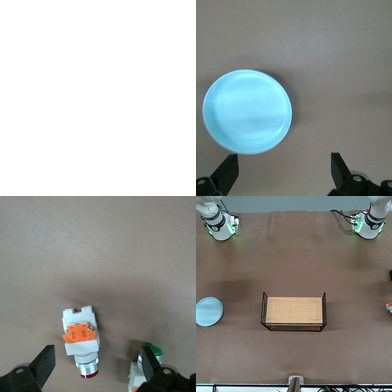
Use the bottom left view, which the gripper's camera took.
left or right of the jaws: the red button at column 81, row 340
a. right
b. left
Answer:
b
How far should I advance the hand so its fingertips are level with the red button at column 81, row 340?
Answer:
0.5 inches
